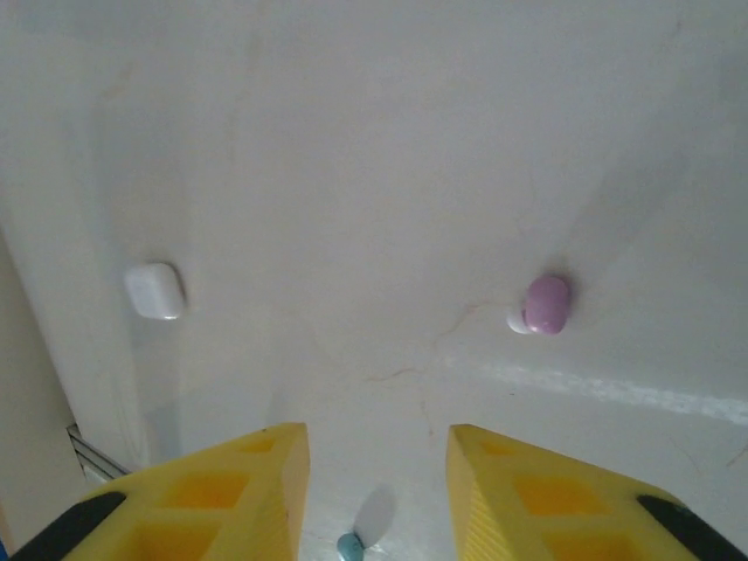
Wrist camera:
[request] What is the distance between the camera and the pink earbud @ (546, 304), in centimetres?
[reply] 16.2 cm.
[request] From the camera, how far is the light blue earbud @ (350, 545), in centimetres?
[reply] 30.1 cm.
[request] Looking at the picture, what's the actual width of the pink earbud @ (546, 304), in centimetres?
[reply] 1.7 cm.
